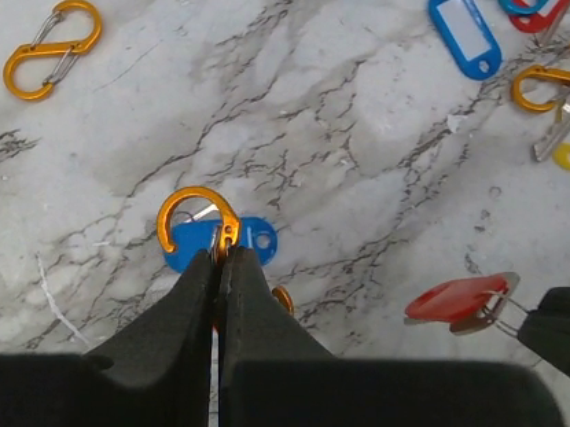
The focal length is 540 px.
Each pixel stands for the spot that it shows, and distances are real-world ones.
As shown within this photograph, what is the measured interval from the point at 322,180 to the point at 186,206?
0.061 m

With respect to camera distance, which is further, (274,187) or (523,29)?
(523,29)

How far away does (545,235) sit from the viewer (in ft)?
0.842

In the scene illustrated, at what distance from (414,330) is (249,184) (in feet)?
0.317

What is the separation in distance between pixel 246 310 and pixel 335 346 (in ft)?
0.485

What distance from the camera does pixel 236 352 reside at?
0.077 metres

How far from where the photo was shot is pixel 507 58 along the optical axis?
0.855ft

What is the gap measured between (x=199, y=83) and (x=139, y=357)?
18.0 cm

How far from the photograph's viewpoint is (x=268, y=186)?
237 millimetres

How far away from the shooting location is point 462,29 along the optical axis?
0.840 ft

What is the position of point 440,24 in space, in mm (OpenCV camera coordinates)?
(72, -89, 253)

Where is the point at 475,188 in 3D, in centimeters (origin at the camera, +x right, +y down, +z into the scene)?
(8.7, -1.2, 25.3)

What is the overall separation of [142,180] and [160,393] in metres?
0.193

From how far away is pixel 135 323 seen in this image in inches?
3.59

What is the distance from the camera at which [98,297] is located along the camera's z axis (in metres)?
0.221

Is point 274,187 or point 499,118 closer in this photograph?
point 274,187

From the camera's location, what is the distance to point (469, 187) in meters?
0.252

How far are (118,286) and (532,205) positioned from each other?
0.625 ft

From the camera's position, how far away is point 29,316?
0.216 metres

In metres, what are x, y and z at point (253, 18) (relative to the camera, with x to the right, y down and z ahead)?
(-0.014, -0.089, 0.242)
